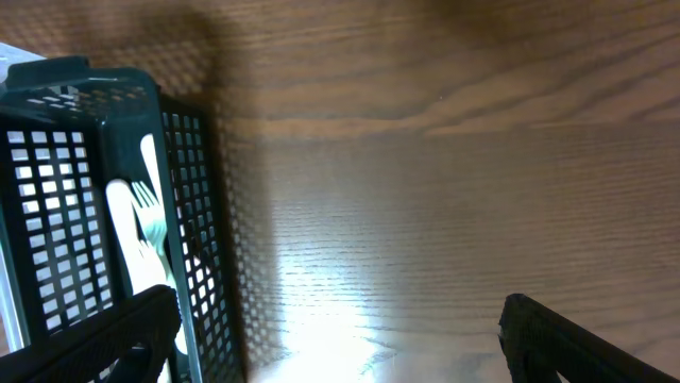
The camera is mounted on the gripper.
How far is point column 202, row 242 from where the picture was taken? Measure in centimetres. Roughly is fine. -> 25 cm
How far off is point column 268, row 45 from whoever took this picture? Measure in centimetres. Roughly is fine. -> 27 cm
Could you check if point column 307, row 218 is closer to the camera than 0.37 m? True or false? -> True
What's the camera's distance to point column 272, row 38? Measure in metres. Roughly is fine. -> 0.27 m
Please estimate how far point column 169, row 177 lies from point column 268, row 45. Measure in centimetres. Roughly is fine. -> 13 cm
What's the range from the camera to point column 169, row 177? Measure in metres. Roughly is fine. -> 0.21 m
